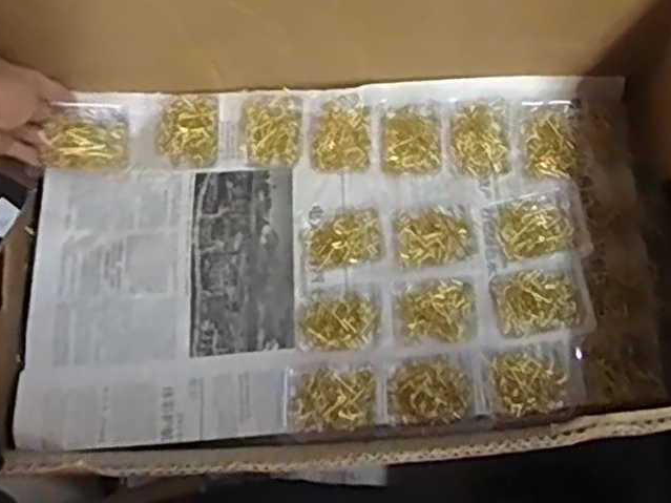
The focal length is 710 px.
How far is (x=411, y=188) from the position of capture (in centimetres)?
66.8

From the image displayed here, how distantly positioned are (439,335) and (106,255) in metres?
0.304

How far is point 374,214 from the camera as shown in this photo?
0.663m

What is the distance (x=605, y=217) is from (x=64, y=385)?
1.613ft

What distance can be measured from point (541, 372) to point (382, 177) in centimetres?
23.0

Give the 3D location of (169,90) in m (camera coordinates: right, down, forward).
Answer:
(-0.153, -0.153, 0.691)

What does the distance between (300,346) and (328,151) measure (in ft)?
0.598

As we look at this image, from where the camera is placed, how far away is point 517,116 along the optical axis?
2.174 feet

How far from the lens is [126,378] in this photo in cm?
63.6

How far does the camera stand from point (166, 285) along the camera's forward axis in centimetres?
65.8

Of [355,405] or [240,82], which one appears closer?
[355,405]

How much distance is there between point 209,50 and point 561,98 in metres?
0.331

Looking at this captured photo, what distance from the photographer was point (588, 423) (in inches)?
15.30

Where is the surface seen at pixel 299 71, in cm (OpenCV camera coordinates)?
(-3.2, -17.1, 67.8)

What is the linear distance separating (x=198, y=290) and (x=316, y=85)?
223 mm

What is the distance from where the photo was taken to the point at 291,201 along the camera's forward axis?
2.205 ft

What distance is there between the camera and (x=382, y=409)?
2.038 ft

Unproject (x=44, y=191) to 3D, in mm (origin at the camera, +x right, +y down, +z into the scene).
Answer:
(-257, -56, 678)

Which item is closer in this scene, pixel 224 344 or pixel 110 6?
pixel 110 6

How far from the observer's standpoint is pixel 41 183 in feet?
2.222
